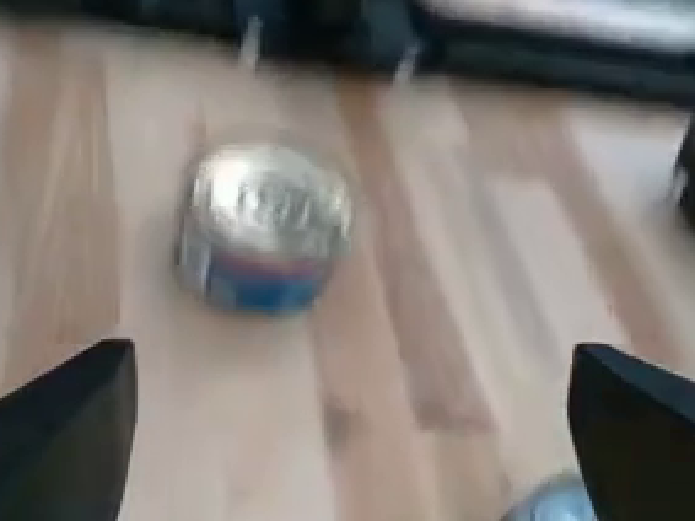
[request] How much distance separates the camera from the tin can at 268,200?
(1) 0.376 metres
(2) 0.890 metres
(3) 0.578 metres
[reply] 1
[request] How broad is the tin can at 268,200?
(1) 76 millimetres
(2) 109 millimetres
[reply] 1
